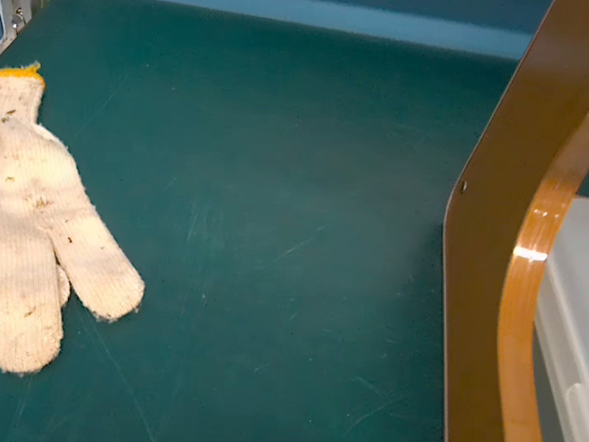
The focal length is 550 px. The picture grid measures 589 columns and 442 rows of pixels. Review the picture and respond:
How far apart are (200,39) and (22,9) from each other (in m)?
0.159

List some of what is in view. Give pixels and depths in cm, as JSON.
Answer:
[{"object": "white glove", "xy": [5, 226], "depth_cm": 21.8}, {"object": "green mat", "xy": [209, 415], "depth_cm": 19.5}]

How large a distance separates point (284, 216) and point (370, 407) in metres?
0.094

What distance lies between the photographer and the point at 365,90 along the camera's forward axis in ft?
1.182

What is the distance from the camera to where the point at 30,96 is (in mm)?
287

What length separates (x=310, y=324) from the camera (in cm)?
23.3

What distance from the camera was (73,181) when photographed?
25.3cm

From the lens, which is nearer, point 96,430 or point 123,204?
point 96,430

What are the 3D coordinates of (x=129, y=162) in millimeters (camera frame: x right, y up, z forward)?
(-87, 28, 279)

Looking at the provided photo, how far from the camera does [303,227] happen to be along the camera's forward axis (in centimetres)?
27.2

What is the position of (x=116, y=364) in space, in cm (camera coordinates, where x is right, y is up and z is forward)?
(-6.8, -5.2, 19.9)

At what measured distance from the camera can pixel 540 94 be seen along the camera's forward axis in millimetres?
220

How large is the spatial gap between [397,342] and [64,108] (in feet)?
0.687

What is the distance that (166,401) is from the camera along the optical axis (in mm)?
195

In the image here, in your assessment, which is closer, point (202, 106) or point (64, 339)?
point (64, 339)

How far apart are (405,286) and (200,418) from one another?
10.9cm

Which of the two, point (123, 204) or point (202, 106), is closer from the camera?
point (123, 204)

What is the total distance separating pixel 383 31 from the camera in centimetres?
43.3
